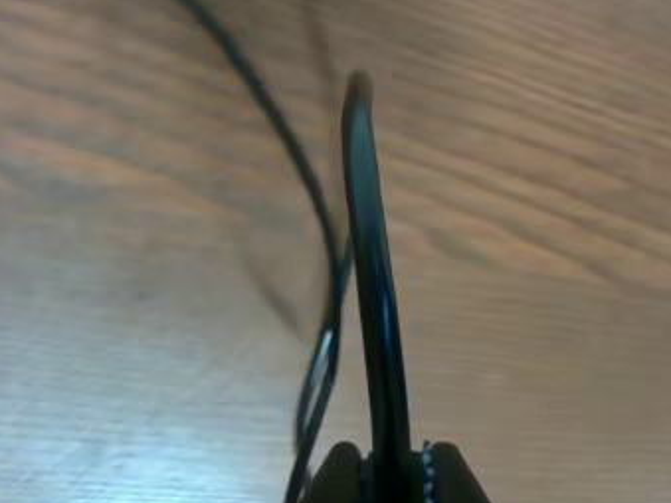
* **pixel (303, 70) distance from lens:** 0.276m
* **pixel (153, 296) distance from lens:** 0.264m
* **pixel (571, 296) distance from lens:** 0.317m
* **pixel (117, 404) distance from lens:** 0.263m
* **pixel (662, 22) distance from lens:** 0.326m
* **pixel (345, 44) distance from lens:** 0.280m
